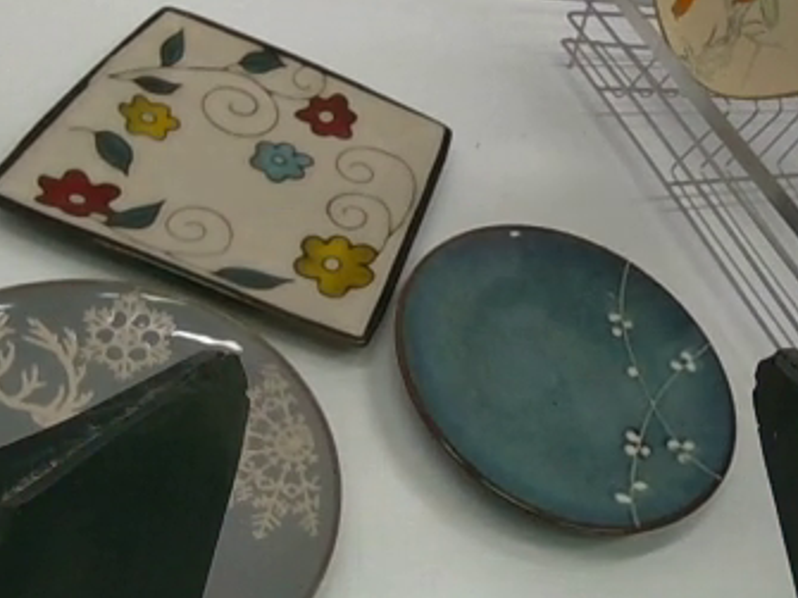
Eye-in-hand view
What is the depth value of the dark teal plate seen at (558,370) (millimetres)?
About 551 millimetres.
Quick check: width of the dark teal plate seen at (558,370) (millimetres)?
Approximately 207 millimetres.
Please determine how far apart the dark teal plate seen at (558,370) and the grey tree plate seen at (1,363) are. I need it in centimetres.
Just about 29 centimetres.
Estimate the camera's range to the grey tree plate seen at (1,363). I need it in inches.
Somewhere near 16 inches.
